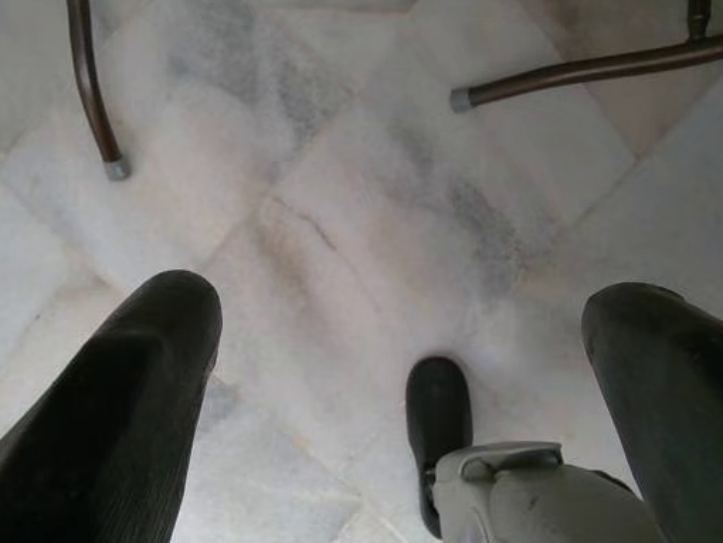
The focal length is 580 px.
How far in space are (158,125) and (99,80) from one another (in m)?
0.09

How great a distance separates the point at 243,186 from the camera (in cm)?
65.6

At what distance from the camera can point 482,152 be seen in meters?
0.65

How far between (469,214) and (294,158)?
0.21m

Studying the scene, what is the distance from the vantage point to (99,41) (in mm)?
673

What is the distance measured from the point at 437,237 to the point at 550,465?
0.37 metres

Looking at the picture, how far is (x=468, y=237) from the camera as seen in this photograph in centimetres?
64.0

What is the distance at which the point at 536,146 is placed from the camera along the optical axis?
0.64 metres

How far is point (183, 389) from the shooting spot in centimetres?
8.1

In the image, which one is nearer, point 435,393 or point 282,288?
point 435,393

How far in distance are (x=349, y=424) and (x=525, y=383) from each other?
0.20 metres

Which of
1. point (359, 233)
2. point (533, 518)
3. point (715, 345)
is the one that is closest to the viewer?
point (715, 345)

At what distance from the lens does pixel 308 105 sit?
25.92 inches

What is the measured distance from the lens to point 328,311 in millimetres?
643

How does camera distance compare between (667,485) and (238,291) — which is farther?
(238,291)

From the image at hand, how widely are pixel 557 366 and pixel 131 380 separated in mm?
615

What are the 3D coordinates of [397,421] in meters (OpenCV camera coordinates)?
(0.040, 0.164, 0.631)

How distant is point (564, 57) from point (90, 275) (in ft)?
1.94

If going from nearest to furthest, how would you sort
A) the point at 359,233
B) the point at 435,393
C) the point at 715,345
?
the point at 715,345 → the point at 435,393 → the point at 359,233

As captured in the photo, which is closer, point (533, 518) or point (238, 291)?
point (533, 518)

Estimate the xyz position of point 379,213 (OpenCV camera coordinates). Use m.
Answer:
(0.020, -0.064, 0.647)

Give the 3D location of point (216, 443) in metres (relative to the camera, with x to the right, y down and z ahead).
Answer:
(-0.161, 0.191, 0.641)

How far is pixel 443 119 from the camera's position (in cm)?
65.1
